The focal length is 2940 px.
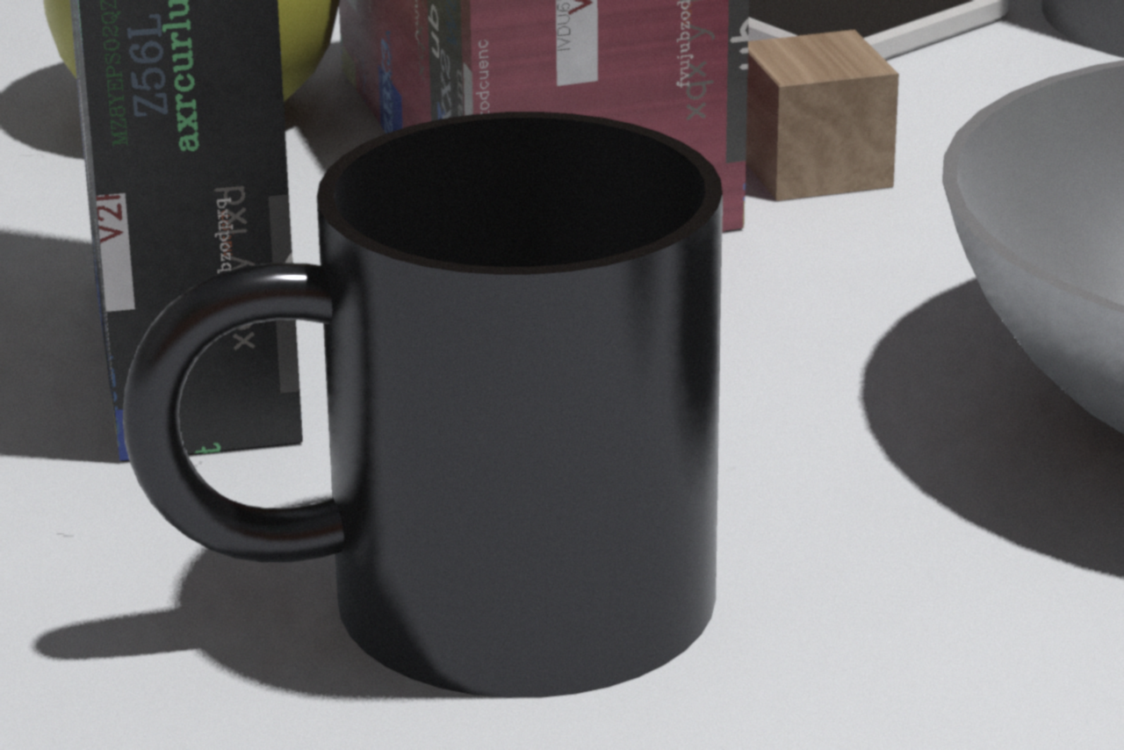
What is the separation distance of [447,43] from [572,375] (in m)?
0.199

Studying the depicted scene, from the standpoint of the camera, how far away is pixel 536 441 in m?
0.496

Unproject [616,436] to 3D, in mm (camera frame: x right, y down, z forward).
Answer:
(9, 10, 500)

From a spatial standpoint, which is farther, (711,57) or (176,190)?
(711,57)

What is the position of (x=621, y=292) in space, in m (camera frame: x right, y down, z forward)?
(0.010, -0.014, 0.489)

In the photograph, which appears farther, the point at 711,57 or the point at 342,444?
the point at 711,57

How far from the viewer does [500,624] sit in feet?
1.684

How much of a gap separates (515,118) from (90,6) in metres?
0.084

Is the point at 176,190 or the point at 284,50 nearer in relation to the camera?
the point at 176,190

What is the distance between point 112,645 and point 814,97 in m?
0.246

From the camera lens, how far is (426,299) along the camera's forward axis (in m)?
0.488

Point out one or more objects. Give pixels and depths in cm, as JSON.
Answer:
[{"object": "mug", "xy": [487, 400], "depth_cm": 49.3}]

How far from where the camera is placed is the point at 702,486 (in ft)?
1.717

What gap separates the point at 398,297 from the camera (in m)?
0.491

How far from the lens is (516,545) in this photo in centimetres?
50.6

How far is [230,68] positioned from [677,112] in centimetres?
14.4

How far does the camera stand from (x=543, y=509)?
50.3cm

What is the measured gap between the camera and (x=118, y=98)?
56.2 cm
